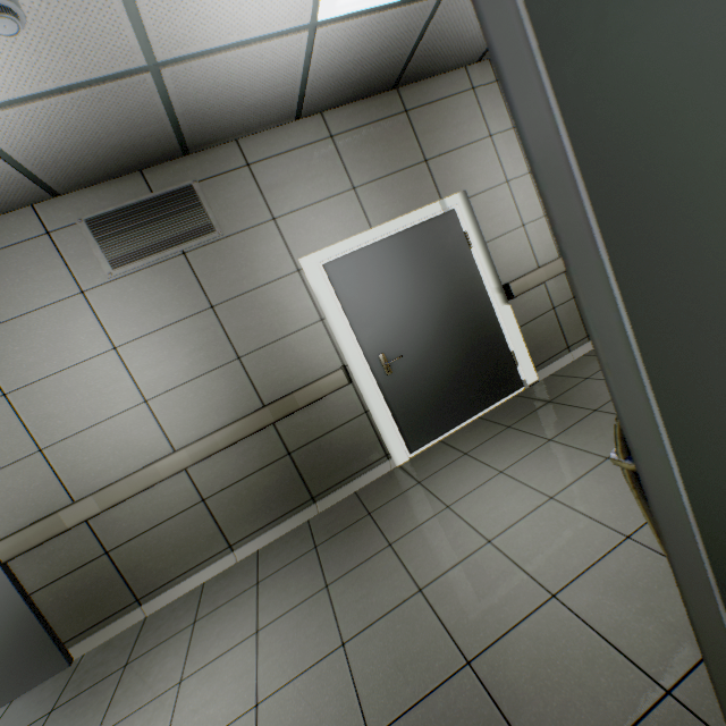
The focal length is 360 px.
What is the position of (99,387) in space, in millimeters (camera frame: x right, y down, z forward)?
(-2112, 195, 2906)

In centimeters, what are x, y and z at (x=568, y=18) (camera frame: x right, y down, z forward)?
(23, -38, 40)

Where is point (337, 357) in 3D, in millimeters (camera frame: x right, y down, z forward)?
(-241, -48, 3428)

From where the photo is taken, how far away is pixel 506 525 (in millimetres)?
2250

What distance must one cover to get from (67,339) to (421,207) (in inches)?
129

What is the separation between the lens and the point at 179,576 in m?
3.12

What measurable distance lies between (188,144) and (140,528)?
314 centimetres

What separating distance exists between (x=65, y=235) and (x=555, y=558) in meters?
3.97

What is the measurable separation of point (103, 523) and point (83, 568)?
0.38 metres

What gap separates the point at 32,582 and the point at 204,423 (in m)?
1.73

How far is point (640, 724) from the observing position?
119 cm

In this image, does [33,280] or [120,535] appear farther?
[120,535]

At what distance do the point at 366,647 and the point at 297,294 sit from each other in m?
2.61

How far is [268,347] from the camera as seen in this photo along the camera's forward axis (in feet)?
10.7

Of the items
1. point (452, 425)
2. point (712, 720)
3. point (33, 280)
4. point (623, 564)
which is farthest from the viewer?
point (452, 425)

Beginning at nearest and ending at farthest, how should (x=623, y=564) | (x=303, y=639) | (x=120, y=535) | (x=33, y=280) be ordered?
1. (x=623, y=564)
2. (x=303, y=639)
3. (x=33, y=280)
4. (x=120, y=535)

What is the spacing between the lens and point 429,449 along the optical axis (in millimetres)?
3643

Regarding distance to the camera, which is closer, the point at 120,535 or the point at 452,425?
the point at 120,535

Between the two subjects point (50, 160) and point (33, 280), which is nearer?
point (50, 160)

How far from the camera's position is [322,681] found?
1.81 meters

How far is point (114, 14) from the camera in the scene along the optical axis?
1683 millimetres

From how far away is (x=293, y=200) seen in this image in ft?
10.7

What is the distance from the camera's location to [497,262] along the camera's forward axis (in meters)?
3.86
